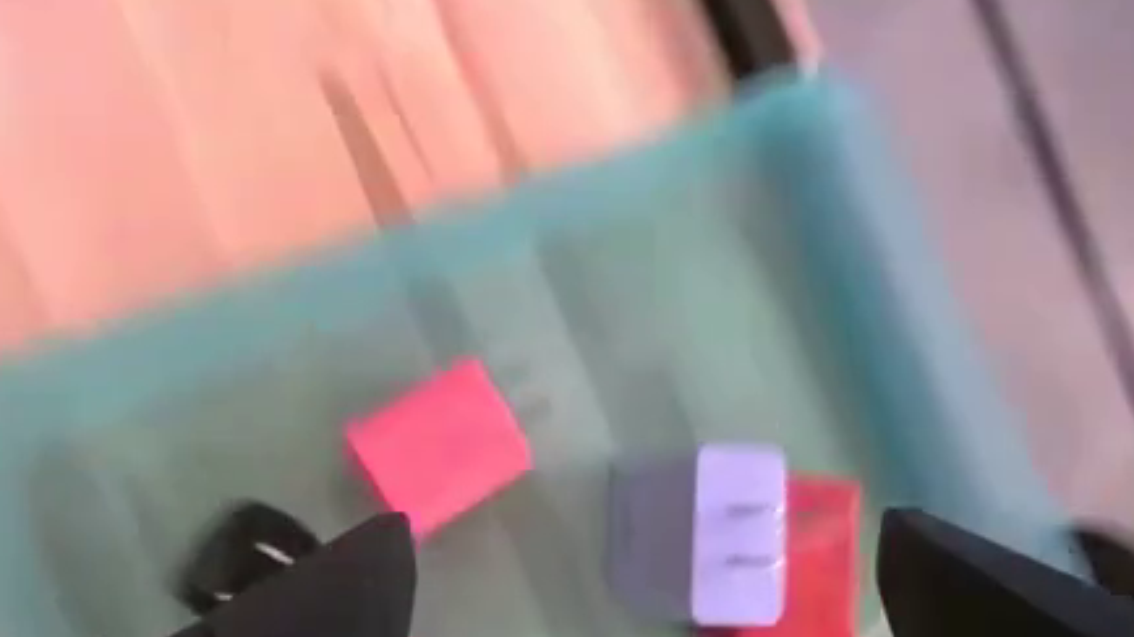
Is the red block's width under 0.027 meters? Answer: nope
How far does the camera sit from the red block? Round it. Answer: 0.21 meters
